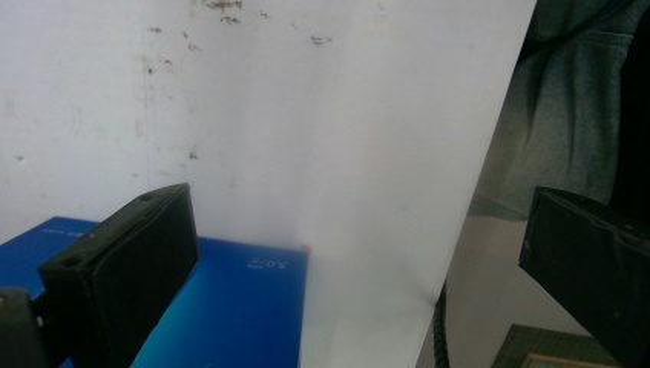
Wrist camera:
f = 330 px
spatial distance the spot at pixel (288, 17) to the blue box located at (230, 305) (centimeters): 22
point-to-point distance the spot at pixel (298, 120)–the spot at pixel (495, 40) (centimeters): 17
the spot at pixel (578, 94) vs the spot at pixel (495, 40) nearer: spot at pixel (495, 40)
front-most of the spot at pixel (428, 109), the blue box located at (230, 305): blue box located at (230, 305)
extra camera distance the spot at pixel (422, 315) compared to the spot at pixel (230, 140) (centimeters): 7
3D distance between the spot at pixel (578, 94) and the spot at pixel (428, 109) (centimeters): 24
the spot at pixel (288, 17) camera depth (centimeters): 26
